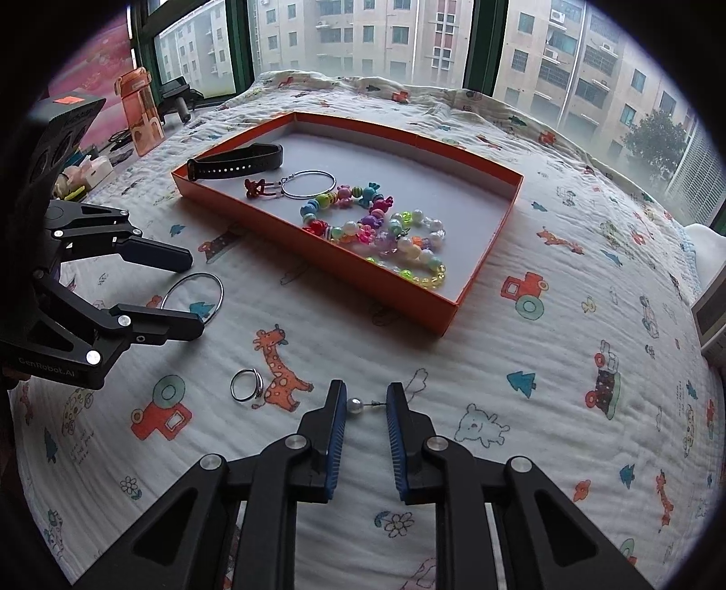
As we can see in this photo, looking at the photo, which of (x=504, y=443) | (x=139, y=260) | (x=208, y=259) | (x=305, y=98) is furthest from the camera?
(x=305, y=98)

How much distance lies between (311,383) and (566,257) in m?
0.224

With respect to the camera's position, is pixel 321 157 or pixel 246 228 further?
pixel 321 157

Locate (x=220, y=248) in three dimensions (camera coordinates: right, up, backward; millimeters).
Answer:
(-107, 49, -185)

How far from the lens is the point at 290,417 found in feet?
0.398

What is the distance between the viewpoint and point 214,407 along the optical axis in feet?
0.397

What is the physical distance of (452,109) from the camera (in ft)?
1.189

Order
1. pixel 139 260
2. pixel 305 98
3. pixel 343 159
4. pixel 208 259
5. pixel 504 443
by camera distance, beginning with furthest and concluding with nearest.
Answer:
1. pixel 305 98
2. pixel 343 159
3. pixel 208 259
4. pixel 139 260
5. pixel 504 443

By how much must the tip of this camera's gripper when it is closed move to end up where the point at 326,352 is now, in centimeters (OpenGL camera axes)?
(-2.0, 1.7, -1.2)

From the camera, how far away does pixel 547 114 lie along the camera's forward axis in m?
0.323

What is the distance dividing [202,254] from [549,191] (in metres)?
0.362

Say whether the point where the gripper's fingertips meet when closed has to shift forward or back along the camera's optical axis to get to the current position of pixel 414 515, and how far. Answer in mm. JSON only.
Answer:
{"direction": "back", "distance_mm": 33}

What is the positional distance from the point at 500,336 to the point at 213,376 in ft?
0.529

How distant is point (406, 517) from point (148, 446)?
0.135m

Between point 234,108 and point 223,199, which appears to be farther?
point 234,108

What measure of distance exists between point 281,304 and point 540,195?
0.288 meters

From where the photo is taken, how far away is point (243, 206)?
169 mm

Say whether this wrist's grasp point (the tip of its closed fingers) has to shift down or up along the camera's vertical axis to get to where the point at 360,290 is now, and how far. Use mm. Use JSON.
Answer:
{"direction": "up", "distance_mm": 50}

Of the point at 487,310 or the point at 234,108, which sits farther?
the point at 234,108

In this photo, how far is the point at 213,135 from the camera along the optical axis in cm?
34.5

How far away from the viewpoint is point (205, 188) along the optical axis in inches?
7.30

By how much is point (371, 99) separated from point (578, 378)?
53.1 cm

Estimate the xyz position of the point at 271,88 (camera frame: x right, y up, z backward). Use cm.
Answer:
(-21.4, 52.1, -45.9)

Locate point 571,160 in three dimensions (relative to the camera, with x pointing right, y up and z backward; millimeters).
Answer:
(336, 249, -308)

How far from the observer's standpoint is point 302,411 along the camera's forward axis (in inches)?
4.85

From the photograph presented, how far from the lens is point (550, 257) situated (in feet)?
0.620

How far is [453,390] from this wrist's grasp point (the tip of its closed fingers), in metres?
0.043
